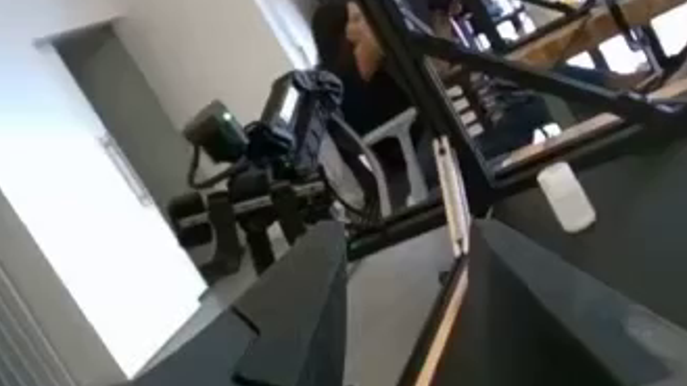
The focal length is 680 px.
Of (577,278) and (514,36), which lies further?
(514,36)

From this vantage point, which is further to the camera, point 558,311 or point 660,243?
point 660,243

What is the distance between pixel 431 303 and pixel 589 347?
0.619m

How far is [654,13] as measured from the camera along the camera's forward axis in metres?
1.561

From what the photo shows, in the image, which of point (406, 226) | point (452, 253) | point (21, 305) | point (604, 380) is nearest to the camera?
point (604, 380)

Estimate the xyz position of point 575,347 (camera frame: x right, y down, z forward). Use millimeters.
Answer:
(23, 15, 68)

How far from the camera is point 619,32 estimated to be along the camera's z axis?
5.308 feet

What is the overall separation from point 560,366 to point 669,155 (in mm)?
672

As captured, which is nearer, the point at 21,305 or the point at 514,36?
the point at 514,36

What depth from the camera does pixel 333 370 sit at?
9.1cm

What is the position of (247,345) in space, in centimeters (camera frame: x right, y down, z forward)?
(-1.0, 1.5, 7.0)

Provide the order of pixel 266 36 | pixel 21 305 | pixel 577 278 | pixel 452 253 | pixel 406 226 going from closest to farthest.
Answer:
pixel 577 278 < pixel 452 253 < pixel 406 226 < pixel 21 305 < pixel 266 36

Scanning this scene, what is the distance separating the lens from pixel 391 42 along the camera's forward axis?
80.1cm

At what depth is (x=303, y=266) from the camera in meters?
0.090

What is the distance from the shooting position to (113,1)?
4.671m

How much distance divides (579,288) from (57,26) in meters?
4.835

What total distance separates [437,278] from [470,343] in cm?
16.2

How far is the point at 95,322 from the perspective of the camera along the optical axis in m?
3.885

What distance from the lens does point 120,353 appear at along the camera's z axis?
12.863 feet

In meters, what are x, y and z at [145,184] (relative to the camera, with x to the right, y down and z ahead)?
(-1.280, -0.060, 4.473)

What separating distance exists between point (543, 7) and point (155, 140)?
333.4cm

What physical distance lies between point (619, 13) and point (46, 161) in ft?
11.180

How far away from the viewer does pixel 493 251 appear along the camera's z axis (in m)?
0.093
